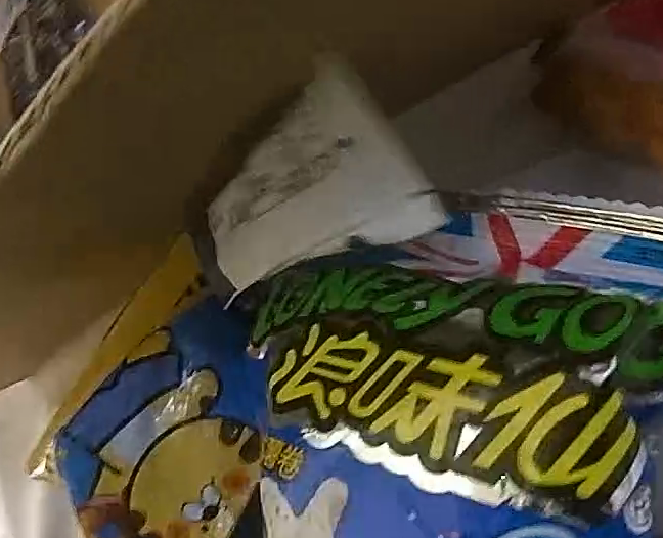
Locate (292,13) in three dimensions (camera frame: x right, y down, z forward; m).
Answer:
(-0.005, -0.028, 0.067)

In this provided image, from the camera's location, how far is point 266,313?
107 millimetres

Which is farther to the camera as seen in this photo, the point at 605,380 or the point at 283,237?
the point at 283,237

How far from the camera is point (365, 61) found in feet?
0.299

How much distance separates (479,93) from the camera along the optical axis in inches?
4.63

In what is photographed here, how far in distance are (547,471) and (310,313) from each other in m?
0.045

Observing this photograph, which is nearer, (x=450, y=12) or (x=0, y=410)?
(x=450, y=12)

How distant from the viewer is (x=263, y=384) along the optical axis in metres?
0.100

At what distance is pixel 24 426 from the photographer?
239mm

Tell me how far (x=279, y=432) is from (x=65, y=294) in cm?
7.2

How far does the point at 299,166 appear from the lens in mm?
100

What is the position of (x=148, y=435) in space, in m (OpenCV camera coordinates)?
(-0.040, 0.034, 0.127)

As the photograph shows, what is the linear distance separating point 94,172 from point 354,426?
0.165 ft

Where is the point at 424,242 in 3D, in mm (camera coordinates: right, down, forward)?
(14, -4, 97)

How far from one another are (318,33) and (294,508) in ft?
0.216

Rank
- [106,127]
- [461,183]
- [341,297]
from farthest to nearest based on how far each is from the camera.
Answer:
[461,183] → [341,297] → [106,127]

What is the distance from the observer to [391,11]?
0.077 meters

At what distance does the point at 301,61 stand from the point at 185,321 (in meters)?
0.072

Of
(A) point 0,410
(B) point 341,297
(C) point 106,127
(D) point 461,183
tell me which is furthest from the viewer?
(A) point 0,410

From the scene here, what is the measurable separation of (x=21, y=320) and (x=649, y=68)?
5.59 inches

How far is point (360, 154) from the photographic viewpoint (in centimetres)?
9.3

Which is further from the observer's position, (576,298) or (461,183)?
(461,183)

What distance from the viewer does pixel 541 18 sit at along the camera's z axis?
0.101m
